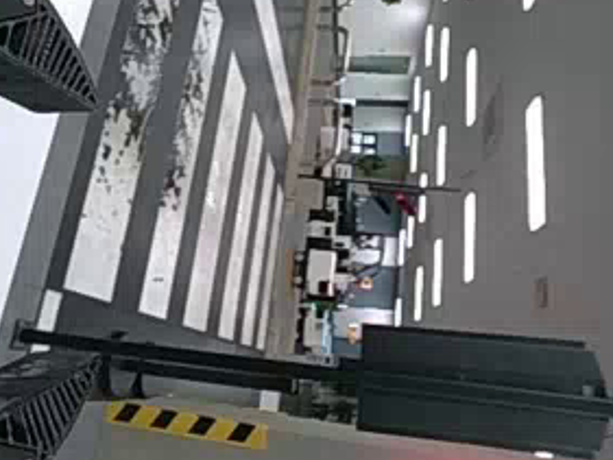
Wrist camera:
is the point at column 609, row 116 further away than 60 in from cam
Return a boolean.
True
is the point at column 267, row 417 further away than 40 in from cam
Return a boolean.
True
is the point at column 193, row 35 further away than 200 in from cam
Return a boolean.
False
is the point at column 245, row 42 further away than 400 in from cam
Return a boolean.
False
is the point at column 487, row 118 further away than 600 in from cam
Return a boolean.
False
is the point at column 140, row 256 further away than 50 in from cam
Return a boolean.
True
